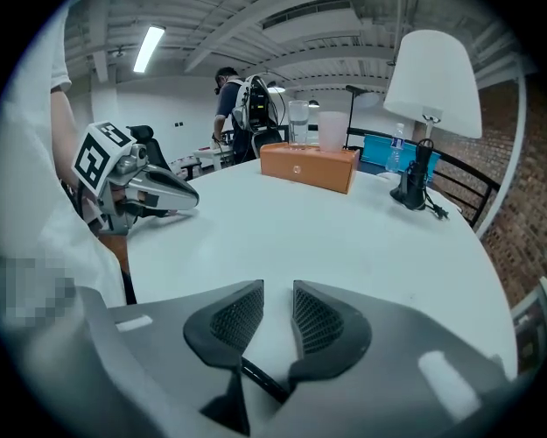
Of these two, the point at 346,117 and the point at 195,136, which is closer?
the point at 346,117

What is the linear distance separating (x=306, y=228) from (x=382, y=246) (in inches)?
4.21

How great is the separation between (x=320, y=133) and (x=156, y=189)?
0.352 metres

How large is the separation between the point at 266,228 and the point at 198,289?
4.42 inches

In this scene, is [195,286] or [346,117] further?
[346,117]

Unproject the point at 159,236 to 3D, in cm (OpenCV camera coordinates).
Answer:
(-18.4, 2.8, 17.6)

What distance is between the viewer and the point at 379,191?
0.908 ft

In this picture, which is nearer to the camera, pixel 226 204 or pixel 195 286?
pixel 195 286

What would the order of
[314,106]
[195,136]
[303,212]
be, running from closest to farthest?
[303,212] → [195,136] → [314,106]

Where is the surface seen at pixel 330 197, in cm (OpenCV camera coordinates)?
(11.4, -4.3, 25.1)

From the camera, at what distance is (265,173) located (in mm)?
370

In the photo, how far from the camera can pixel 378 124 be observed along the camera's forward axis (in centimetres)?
316.5

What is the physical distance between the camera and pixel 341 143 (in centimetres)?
27.4

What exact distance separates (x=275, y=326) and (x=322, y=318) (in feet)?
0.133

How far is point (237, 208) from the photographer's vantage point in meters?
0.231

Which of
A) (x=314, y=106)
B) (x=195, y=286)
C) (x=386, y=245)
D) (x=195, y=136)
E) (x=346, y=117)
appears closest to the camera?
(x=195, y=286)

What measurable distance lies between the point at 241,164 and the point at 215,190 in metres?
0.255

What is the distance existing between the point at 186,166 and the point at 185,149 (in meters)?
2.390

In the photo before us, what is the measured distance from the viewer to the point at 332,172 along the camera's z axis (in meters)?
0.255

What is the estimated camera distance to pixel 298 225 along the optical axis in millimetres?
185

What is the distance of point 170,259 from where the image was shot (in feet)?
0.460

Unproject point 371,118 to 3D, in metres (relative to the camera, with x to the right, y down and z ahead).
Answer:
(3.348, -3.453, 3.217)

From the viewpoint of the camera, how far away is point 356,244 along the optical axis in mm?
149
